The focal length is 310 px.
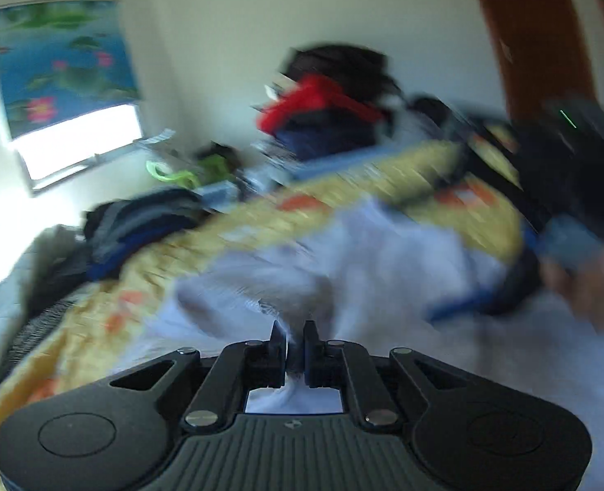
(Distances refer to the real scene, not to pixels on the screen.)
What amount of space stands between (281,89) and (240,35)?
805mm

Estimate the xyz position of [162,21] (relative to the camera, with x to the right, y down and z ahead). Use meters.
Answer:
(-1.324, -2.197, 2.169)

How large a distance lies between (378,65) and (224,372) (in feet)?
6.971

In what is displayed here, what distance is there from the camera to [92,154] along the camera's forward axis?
1.740 metres

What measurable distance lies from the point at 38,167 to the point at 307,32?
2.098m

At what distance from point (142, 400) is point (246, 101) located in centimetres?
264.2

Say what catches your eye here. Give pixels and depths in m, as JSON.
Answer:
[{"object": "yellow bedspread", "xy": [91, 310], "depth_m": 0.490}]

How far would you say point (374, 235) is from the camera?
0.391m

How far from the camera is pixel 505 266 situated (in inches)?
10.36

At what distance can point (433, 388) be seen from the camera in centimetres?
6.8

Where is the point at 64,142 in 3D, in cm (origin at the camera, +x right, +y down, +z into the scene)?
(-158.1, -70.8, 151.9)

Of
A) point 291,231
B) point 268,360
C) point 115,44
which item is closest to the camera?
point 268,360

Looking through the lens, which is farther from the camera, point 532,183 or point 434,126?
point 434,126

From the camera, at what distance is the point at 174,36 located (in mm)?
2225

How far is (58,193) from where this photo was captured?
4.859ft

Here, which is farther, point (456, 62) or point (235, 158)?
point (235, 158)

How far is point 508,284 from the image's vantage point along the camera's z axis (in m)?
0.194

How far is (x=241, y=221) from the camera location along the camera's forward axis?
0.640 metres
